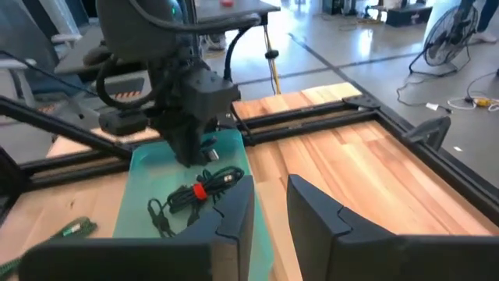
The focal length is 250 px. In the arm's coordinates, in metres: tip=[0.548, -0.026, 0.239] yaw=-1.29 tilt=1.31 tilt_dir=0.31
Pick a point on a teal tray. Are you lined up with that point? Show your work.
Teal tray: pixel (158, 175)
Spot straight below the gripper: below the image
Gap right in the image ≈ -0.196 m
Gap up in the image ≈ 0.264 m
Image right, in the arm's axes = (cos(yaw), sin(yaw)) = (cos(-1.29), sin(-1.29)) = (0.277, -0.961)
Image up, in the arm's axes = (-sin(yaw), cos(yaw)) = (0.961, 0.277)
Move = gap right × image right + gap up × image up = -0.196 × (0.277, -0.961) + 0.264 × (0.961, 0.277) = (0.199, 0.261) m
Goal = tip + move = (0.548, -0.026) + (0.199, 0.261) = (0.747, 0.235) m
Length of the move = √(0.199² + 0.261²) = 0.328 m
Lined up (within 0.02 m)? 0.328 ≥ 0.02, so no
